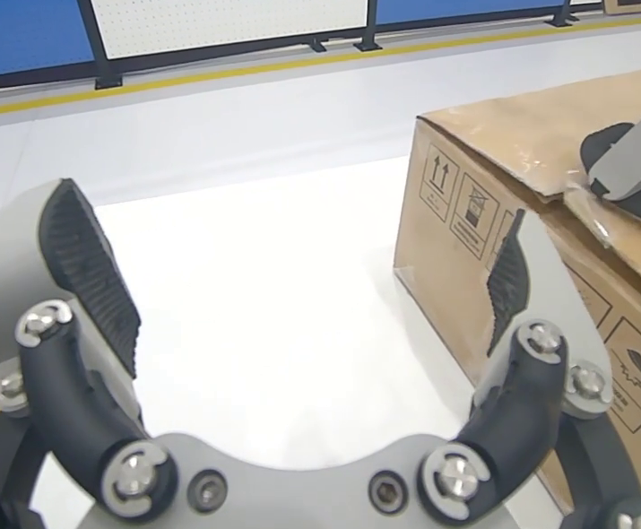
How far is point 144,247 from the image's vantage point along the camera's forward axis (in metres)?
0.432

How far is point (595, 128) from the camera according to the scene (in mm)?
269

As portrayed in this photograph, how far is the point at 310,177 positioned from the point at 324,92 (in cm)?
168.8

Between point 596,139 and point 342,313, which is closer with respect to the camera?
point 596,139

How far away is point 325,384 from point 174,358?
12.2 centimetres

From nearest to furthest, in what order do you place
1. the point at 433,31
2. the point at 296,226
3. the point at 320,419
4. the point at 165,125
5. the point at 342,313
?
1. the point at 320,419
2. the point at 342,313
3. the point at 296,226
4. the point at 165,125
5. the point at 433,31

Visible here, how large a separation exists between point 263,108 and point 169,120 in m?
0.432

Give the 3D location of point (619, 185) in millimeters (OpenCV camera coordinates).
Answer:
(138, -36, 197)

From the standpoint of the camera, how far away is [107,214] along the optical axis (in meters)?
0.462

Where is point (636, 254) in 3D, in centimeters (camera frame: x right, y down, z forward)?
(14.0, -0.4, 19.3)

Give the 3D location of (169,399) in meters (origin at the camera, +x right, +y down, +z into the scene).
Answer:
(-0.112, 0.100, 0.330)

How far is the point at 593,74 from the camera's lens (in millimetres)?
2161

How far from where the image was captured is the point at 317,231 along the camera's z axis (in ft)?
1.480

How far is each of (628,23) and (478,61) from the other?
1463 mm

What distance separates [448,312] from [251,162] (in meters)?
1.388

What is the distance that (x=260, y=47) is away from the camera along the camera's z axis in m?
2.242

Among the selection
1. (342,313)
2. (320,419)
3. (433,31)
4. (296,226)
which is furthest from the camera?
(433,31)

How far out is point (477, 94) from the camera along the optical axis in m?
2.006

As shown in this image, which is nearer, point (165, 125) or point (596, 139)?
point (596, 139)

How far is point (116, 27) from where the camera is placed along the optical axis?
1.898 meters

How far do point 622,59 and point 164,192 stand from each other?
259.7 cm

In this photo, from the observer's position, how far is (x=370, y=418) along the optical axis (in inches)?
12.80

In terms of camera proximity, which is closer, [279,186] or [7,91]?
[279,186]
